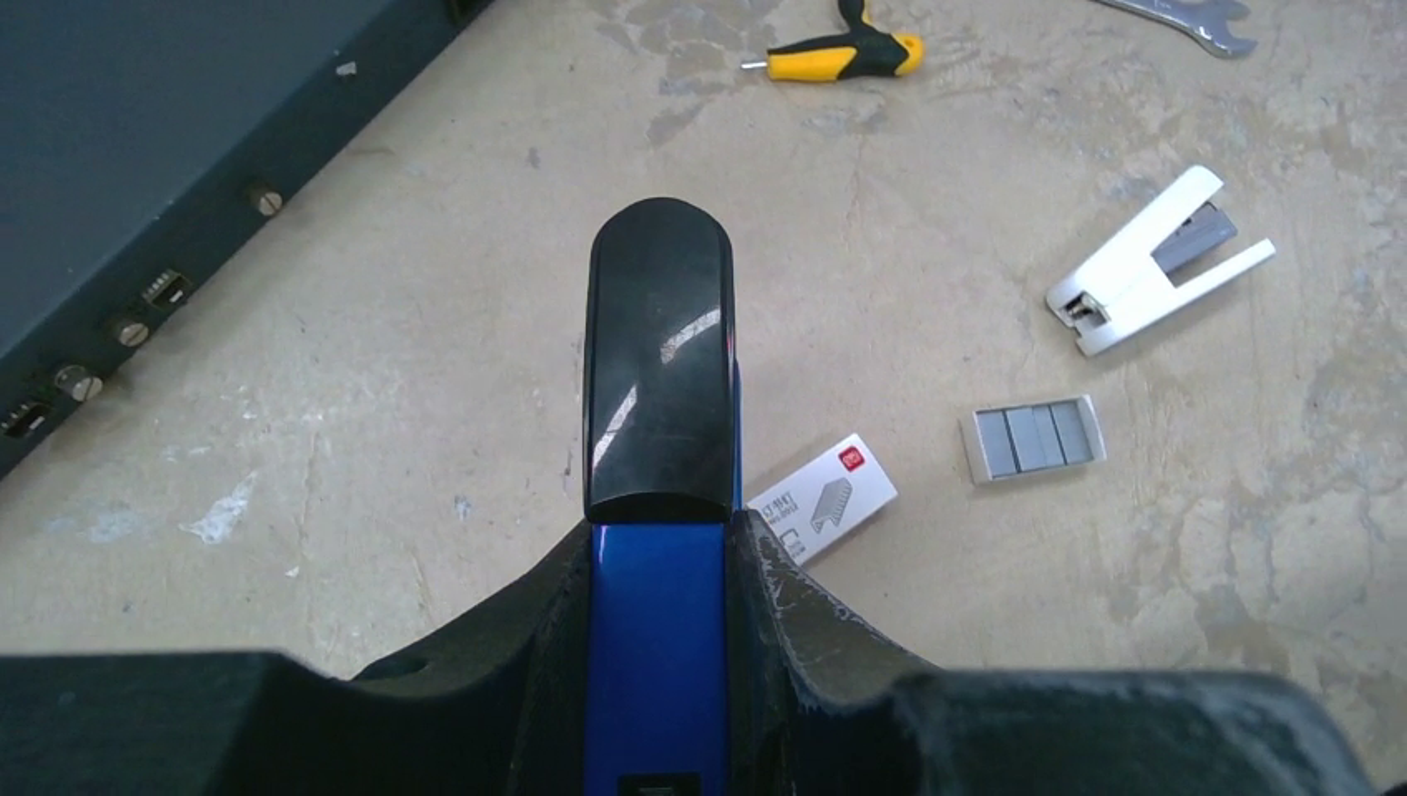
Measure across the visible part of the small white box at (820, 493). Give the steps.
Actual size ≈ 3.1 cm
Edges: (802, 466), (846, 534)
Apparent size = sqrt((846 - 802)^2 + (534 - 466)^2) = 81 px
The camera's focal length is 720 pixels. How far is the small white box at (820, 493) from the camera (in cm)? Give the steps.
Distance = focal length * actual size / apparent size = 720 * 3.1 / 81 = 27.6 cm
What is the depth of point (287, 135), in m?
0.274
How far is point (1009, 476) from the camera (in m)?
0.296
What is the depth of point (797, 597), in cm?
9.4
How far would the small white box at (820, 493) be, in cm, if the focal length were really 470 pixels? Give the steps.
Distance = focal length * actual size / apparent size = 470 * 3.1 / 81 = 18.0 cm
